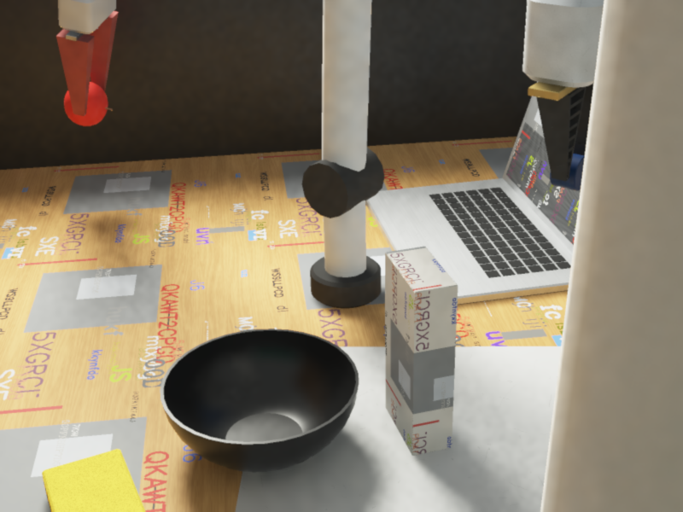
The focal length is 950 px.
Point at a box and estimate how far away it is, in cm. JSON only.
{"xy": [420, 348], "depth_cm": 84.0}
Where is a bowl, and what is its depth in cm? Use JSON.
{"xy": [260, 398], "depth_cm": 96.5}
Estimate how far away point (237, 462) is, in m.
0.826
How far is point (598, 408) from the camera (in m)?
0.394
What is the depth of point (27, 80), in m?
1.503
